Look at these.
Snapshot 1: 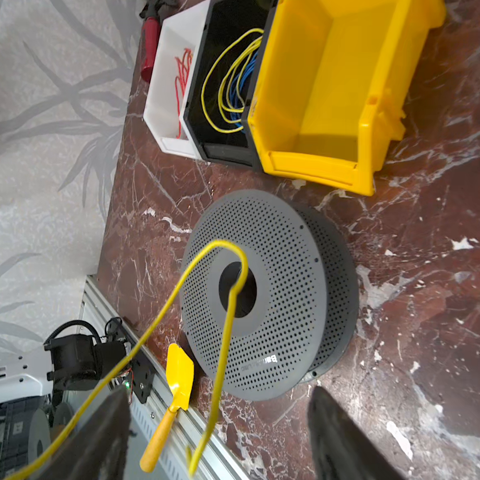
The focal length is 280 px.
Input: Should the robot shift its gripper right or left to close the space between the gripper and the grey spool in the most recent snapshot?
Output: right
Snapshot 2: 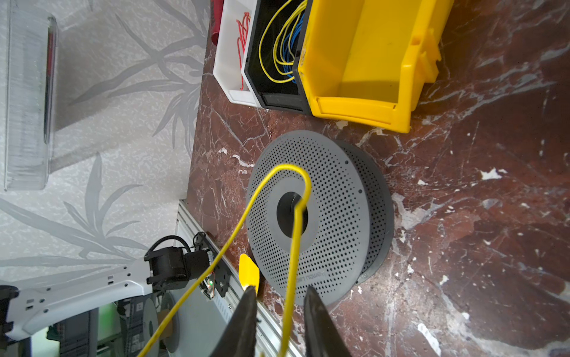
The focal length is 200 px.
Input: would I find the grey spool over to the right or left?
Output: right
